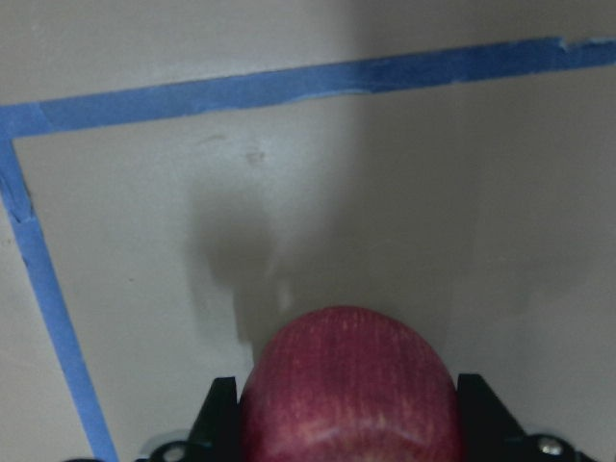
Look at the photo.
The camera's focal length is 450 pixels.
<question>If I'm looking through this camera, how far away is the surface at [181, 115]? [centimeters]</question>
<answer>Approx. 13.9 cm.</answer>
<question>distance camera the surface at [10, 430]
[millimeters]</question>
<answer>Approx. 184 mm.</answer>
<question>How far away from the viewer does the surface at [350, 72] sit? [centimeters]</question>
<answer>Approx. 13.4 cm.</answer>
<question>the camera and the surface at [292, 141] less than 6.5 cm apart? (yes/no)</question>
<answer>No.</answer>
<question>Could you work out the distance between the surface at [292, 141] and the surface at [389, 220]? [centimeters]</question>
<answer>Approx. 4.2 cm.</answer>
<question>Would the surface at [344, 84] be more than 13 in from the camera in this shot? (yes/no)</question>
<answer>No.</answer>
